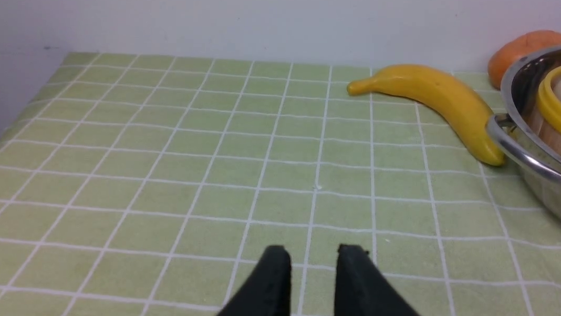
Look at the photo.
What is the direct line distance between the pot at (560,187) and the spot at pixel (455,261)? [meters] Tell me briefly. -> My estimate is 0.080 m.
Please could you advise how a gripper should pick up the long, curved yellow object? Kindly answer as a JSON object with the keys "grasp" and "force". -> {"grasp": "close the fingers across its narrow width, near the middle", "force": "gentle but firm, to avoid bruising it"}
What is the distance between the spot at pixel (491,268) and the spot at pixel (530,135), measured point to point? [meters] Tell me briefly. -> Looks like 0.091 m.
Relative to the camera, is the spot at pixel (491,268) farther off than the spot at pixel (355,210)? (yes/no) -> no
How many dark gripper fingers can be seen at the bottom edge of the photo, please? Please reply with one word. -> Two
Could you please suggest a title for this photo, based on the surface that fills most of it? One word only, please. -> Tiles
